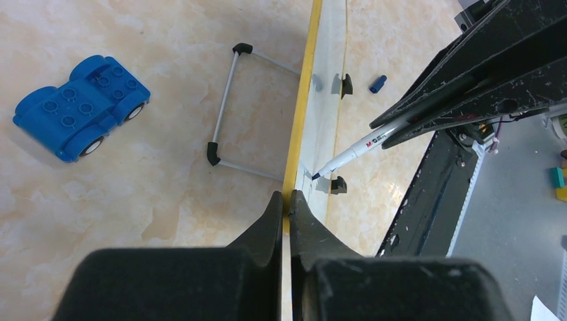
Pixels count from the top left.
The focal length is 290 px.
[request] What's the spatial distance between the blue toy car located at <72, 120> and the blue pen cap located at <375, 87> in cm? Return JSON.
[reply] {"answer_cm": 39.8}
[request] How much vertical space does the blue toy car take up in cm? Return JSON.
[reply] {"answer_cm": 4.2}
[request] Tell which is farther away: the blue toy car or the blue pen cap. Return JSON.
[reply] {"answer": "blue pen cap"}
